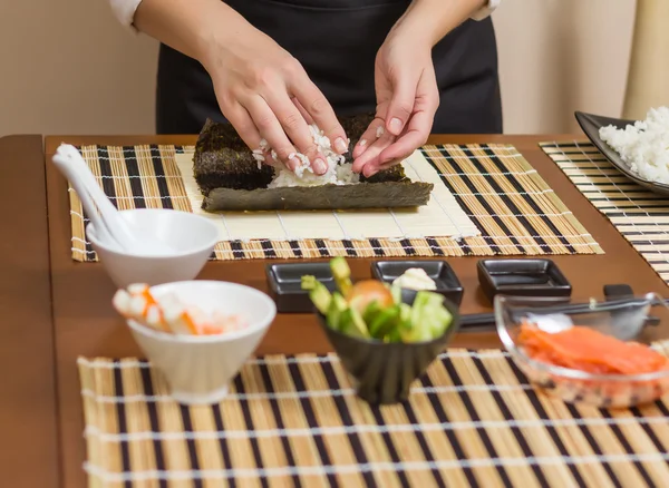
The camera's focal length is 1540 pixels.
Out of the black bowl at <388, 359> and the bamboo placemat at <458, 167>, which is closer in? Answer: The black bowl sits closer.
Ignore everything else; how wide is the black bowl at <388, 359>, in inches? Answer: About 3.0 in across.
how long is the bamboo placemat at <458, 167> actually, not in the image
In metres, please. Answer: About 0.472 m.
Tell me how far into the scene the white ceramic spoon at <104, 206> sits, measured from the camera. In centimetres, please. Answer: Looks like 110.8 cm.
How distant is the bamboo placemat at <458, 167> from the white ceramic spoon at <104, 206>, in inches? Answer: Roughly 18.6 in.
